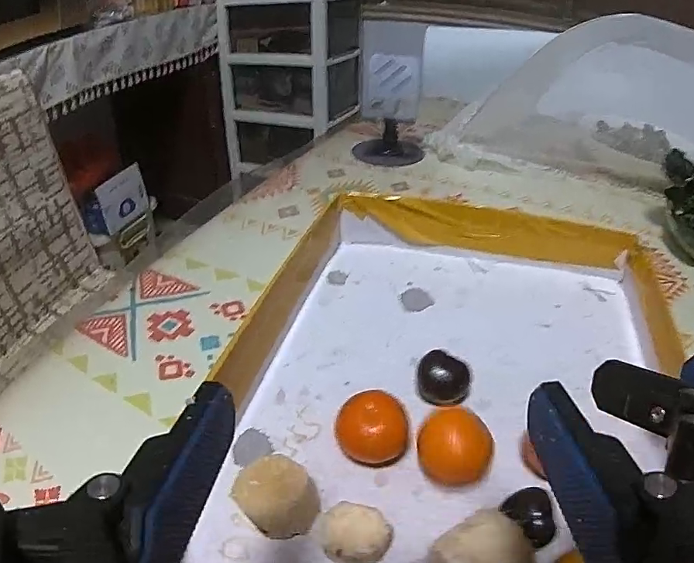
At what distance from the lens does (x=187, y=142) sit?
1.615 m

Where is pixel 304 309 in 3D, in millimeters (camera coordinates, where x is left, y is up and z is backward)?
(27, -18, -308)

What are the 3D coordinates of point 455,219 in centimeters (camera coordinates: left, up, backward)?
(-7.9, 4.6, -34.1)

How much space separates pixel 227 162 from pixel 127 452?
155.1 centimetres

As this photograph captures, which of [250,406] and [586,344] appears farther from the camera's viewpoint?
[586,344]

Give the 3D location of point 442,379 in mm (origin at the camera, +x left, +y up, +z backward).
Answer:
(-48, -50, -235)

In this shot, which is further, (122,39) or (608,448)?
(122,39)

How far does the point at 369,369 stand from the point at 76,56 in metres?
1.170

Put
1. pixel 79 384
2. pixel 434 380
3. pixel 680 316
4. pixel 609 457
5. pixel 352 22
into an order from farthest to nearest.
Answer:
pixel 352 22, pixel 680 316, pixel 79 384, pixel 434 380, pixel 609 457

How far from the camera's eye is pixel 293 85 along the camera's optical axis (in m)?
1.419

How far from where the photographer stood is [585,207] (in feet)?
1.393

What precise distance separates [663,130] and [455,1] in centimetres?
123.5

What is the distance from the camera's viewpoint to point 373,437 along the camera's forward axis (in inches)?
7.99

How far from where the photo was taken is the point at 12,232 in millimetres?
680

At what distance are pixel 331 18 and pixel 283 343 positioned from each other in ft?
4.247

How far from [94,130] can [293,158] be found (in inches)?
56.32

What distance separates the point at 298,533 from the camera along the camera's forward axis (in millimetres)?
181

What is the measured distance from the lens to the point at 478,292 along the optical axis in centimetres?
31.9

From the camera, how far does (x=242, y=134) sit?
1.601m

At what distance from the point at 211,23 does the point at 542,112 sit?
4.224 feet

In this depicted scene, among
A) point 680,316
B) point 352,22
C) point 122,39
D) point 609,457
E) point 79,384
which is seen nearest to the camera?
point 609,457

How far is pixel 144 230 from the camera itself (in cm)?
147.1
